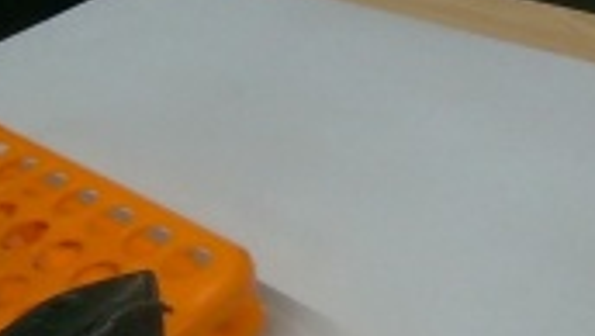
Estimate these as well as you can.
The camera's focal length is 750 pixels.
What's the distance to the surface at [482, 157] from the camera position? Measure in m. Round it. 0.37 m
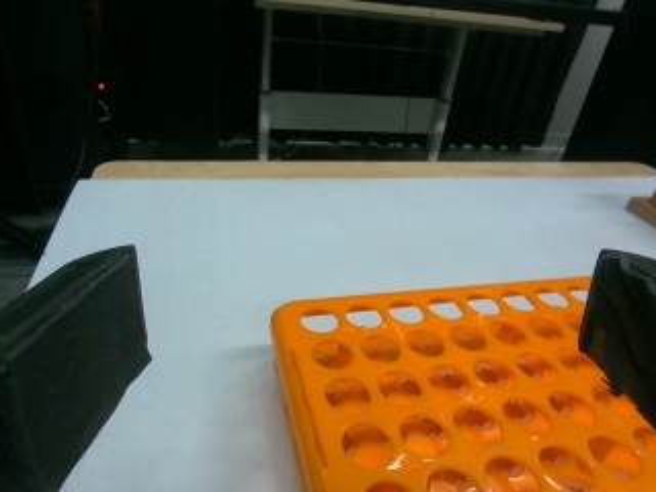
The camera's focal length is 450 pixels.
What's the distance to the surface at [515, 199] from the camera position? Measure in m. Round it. 0.49 m
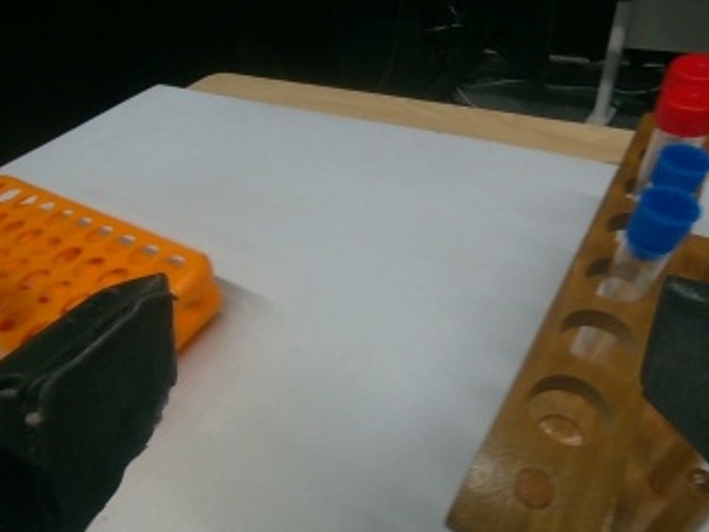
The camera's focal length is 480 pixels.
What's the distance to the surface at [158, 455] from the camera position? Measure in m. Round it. 0.24 m
